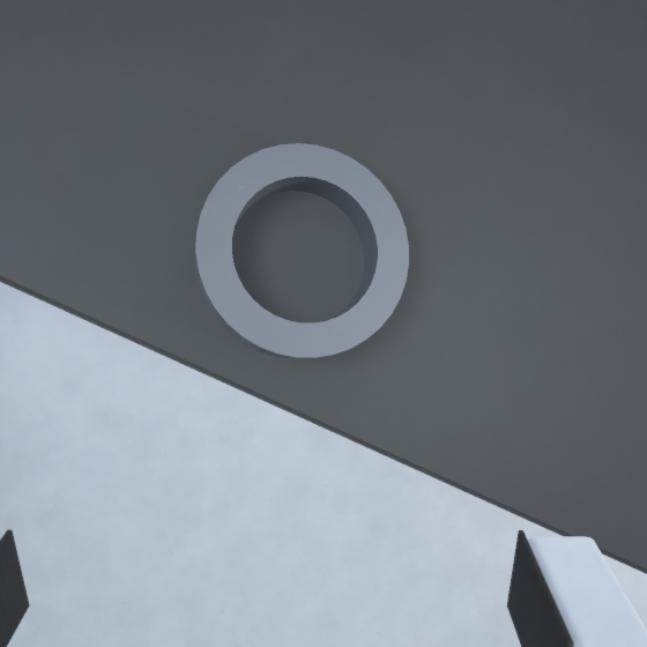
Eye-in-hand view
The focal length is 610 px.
range offset point [67, 455] behind point [503, 119]: 53 centimetres
larger camera distance point [65, 69] or point [519, 99]: Point [519, 99]
point [148, 218] distance from lens: 32 centimetres
camera-to-point [104, 214] distance: 31 centimetres
sensor-to-point [488, 458] distance: 35 centimetres
